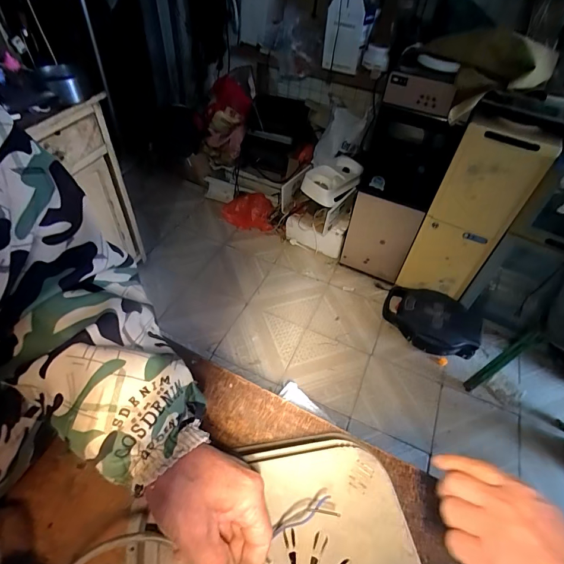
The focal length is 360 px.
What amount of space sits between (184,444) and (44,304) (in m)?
0.17

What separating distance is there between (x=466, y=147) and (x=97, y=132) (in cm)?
120.6

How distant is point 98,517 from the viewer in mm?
444

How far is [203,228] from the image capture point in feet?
5.94

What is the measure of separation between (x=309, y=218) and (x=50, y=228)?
4.358ft

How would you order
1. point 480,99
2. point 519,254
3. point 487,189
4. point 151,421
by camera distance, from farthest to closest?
point 519,254 > point 487,189 > point 480,99 > point 151,421

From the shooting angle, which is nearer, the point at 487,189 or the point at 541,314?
the point at 487,189

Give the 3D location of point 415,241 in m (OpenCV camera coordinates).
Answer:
(0.531, -0.160, 1.434)

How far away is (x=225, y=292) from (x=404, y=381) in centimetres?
84.1

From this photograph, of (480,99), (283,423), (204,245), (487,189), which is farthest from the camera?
(204,245)

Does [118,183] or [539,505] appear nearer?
[539,505]

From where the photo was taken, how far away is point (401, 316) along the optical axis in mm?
1465

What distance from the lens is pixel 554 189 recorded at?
1.12 m

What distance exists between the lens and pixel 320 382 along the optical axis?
1376mm

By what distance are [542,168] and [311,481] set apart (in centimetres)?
118.2

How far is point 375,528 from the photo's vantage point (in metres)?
0.34

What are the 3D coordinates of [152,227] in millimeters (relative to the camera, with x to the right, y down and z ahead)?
(-659, -279, 1829)

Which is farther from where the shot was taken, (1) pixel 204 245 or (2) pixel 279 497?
(1) pixel 204 245

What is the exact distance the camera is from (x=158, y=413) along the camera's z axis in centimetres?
26.8

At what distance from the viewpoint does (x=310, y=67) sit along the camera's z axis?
1231 millimetres

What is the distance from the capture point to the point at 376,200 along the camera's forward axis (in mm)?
1376

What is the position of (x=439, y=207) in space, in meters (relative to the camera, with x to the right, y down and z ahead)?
(0.569, -0.269, 1.299)

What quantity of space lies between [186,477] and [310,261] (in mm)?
1490
